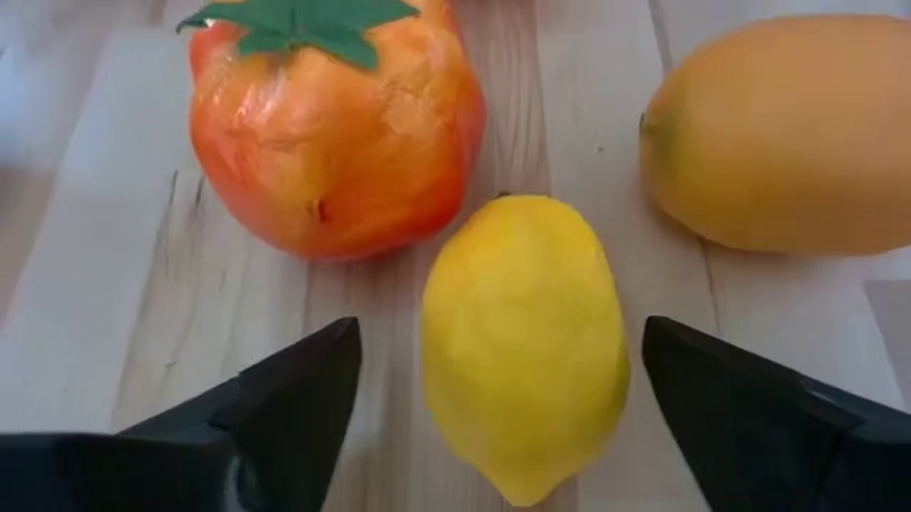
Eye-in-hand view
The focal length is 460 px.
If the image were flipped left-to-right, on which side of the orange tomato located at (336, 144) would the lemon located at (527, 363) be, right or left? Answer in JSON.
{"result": "left"}
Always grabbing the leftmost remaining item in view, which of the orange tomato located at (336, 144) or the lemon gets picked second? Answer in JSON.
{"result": "the lemon"}
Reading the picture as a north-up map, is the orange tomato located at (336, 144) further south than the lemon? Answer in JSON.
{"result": "no"}
